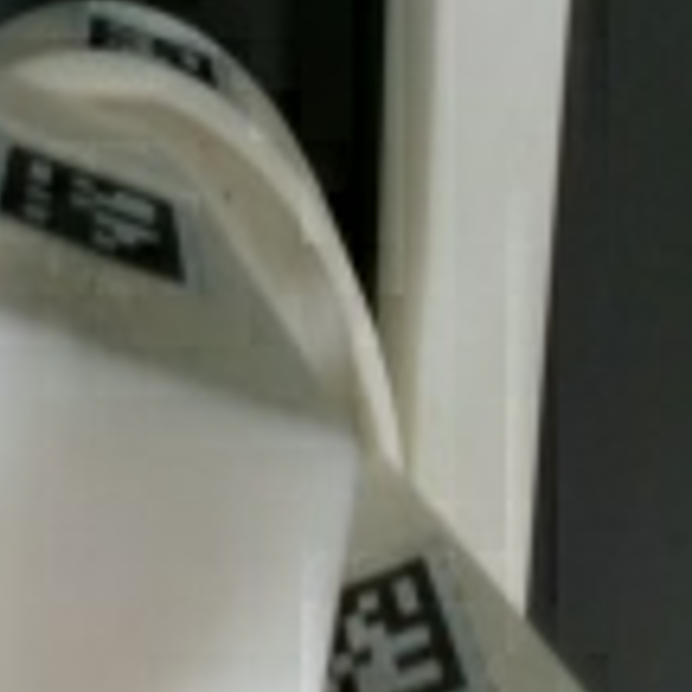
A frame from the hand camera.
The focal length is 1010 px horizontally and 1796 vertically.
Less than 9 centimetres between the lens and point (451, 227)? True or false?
False

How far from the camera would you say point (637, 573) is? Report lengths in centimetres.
21.4 centimetres

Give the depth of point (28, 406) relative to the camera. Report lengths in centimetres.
8.5 centimetres

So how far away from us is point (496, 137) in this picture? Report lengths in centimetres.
15.6 centimetres

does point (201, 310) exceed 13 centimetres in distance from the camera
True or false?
False

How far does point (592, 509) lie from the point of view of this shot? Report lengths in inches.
8.2 inches

